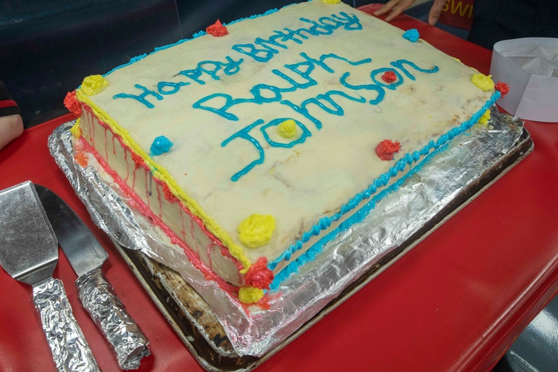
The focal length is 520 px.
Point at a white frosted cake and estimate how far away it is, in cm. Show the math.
Position in the image: (273, 132)
Opposite edges: (80, 161), (493, 84)
Span in pixels = √((493 − 80)² + (161 − 84)²) = 420 px
Actual span ≈ 54.0 cm
Distance = focal length × actual span ÷ span in pixels = 520 × 54.0 ÷ 420 = 66.9 cm
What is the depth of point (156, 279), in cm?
60.9
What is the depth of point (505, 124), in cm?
82.3
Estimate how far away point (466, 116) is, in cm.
72.3
